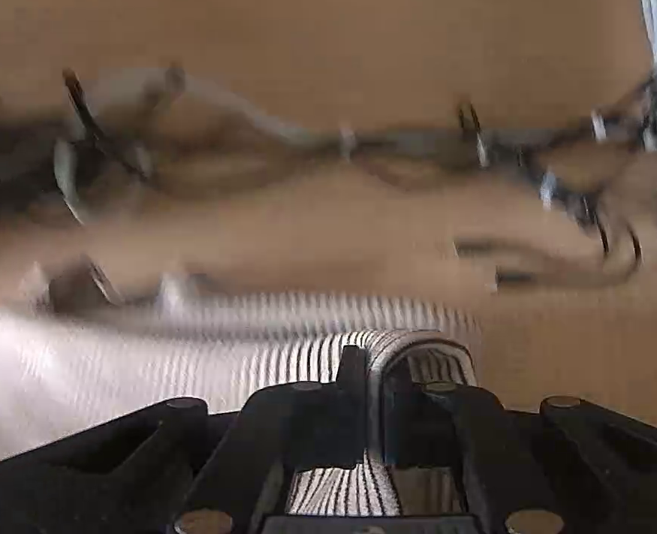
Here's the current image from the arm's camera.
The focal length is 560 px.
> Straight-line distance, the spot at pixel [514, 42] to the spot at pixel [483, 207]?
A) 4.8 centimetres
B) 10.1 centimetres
B) 10.1 centimetres
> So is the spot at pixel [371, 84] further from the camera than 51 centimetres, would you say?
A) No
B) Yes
A) No
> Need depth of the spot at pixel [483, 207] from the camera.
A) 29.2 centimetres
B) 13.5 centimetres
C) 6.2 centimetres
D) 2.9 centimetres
A) 29.2 centimetres
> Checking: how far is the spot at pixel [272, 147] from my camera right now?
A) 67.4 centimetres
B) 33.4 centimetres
B) 33.4 centimetres
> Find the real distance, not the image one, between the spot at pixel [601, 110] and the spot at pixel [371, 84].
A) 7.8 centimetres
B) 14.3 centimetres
B) 14.3 centimetres
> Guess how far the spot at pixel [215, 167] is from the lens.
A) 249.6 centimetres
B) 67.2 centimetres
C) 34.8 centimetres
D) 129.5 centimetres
C) 34.8 centimetres
